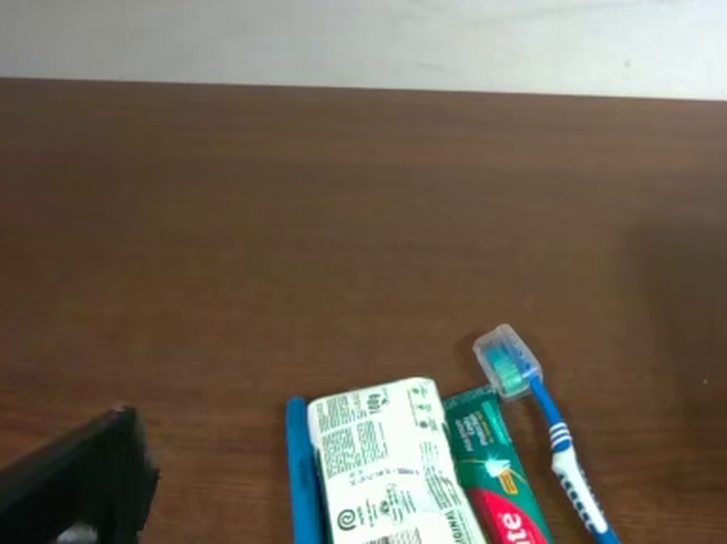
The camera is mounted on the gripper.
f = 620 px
> State the lateral offset of the toothpaste tube near <492, 474> with respect to the gripper tips.
0.6 inches right
> Would a move to the left bring the gripper in line with the toothbrush? (yes/no)
no
> In camera terms, does the TCP go up or down to point at the toothpaste tube near <492, 474>?
down
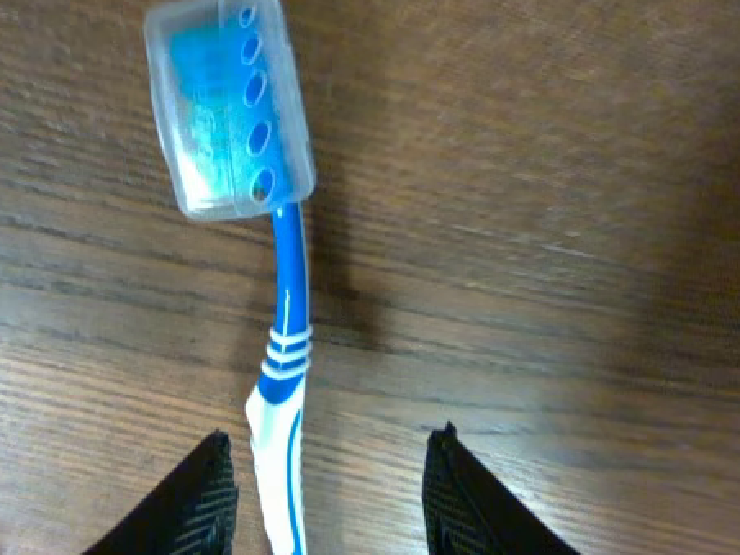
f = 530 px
> State the lateral offset of the toothbrush near <225, 84> with respect to the gripper tips.
0.6 inches left
> In camera terms, does the TCP go up or down to point at the toothbrush near <225, 84>?
up
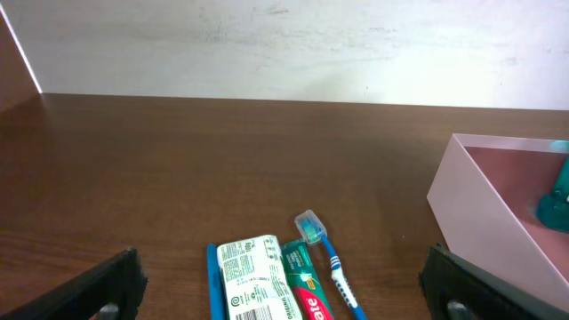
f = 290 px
> State the lateral offset of the toothbrush near <308, 225> with respect to the gripper tips.
1.0 inches right
> In camera terms, does the TCP go up or down to point at the toothpaste tube near <303, 280>?
down
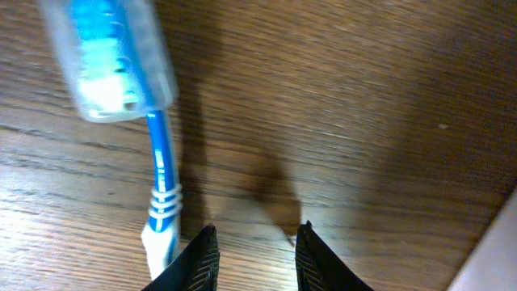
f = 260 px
> State the lateral offset of the toothbrush with respect to the gripper tips.
1.3 inches left
> In camera terms, does the TCP go up or down to point at the toothbrush?
up
